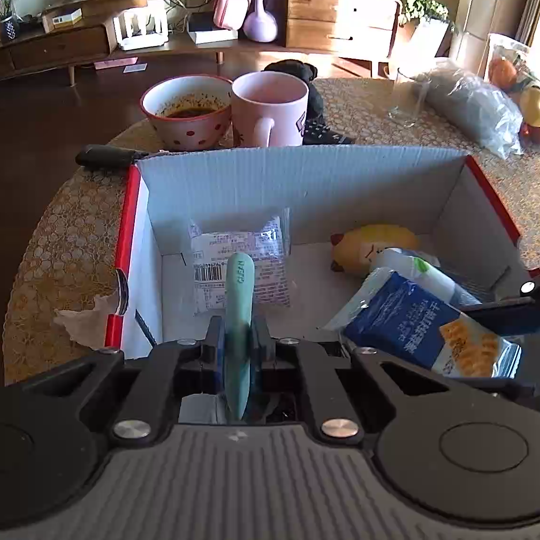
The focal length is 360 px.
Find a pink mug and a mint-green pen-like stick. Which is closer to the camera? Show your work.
Pink mug: at (268, 109), depth ≈ 32.5 cm
Mint-green pen-like stick: at (240, 298), depth ≈ 14.2 cm
Comparison: 14.2 < 32.5
Answer: mint-green pen-like stick
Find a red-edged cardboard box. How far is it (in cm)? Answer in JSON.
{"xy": [301, 174], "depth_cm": 26.5}
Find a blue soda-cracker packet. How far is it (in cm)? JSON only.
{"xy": [423, 326], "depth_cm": 14.2}
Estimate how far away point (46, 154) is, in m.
1.31
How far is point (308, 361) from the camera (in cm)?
8.5
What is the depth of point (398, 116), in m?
0.47
